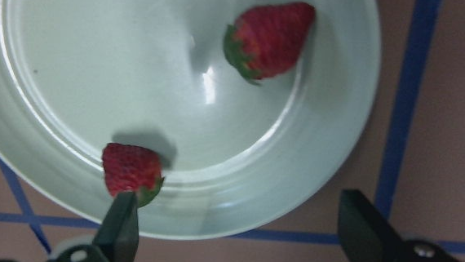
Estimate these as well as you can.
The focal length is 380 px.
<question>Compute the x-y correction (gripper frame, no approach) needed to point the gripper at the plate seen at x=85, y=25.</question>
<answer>left: 71 mm and up: 74 mm</answer>
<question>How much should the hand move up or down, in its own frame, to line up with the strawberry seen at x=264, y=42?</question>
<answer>up: 67 mm</answer>
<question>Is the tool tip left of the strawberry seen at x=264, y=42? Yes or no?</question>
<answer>yes</answer>
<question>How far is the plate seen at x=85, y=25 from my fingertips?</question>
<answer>~108 mm</answer>
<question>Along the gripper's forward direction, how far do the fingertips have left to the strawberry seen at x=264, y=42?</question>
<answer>~11 mm</answer>
